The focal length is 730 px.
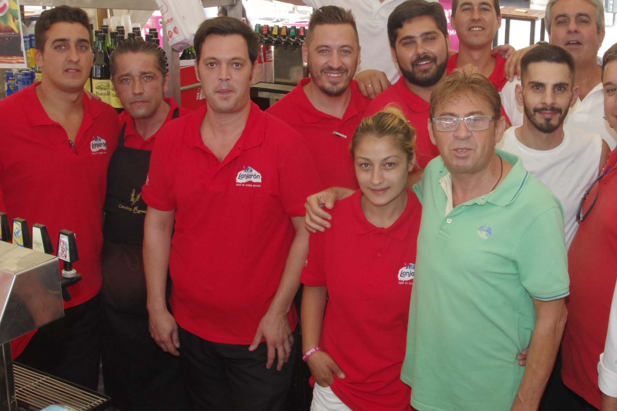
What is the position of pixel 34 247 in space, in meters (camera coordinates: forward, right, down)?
(1.80, -0.63, 0.09)

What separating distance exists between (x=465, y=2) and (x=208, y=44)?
4.28ft

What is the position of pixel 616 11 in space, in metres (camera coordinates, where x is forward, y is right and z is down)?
(11.89, 5.34, -3.36)

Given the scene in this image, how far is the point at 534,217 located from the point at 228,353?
48.0 inches

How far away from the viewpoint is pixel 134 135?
307 cm

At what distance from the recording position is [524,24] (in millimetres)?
13694

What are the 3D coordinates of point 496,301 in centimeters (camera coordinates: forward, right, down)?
(202, 53, 27)

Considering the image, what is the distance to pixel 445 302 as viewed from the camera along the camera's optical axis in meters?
2.05

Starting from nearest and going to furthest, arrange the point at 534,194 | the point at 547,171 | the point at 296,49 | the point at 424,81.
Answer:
the point at 534,194, the point at 547,171, the point at 424,81, the point at 296,49

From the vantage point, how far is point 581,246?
88.0 inches

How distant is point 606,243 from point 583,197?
0.32 m

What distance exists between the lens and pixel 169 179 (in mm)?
2608

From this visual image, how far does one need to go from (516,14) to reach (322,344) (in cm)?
721

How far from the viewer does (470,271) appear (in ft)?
6.56

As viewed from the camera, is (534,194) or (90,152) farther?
(90,152)

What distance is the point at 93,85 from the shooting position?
3.73m

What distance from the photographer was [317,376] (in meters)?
2.39

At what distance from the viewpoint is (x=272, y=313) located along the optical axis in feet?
8.39

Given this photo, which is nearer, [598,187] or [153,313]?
[598,187]

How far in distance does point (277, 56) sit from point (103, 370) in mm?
2080

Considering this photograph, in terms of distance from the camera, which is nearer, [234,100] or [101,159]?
[234,100]

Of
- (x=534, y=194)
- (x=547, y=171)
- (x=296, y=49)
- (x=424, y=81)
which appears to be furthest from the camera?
(x=296, y=49)

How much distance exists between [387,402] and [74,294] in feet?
4.37
